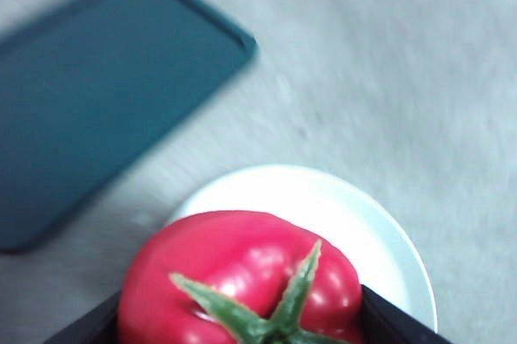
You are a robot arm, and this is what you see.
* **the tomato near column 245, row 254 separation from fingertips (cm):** 3.4
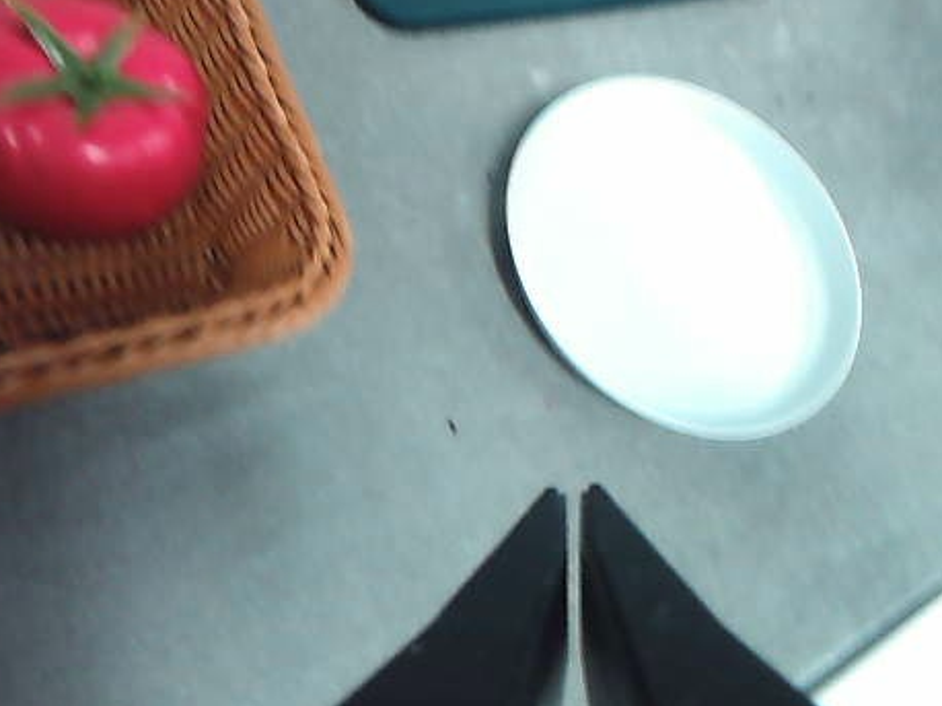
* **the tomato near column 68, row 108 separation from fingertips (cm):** 23.7
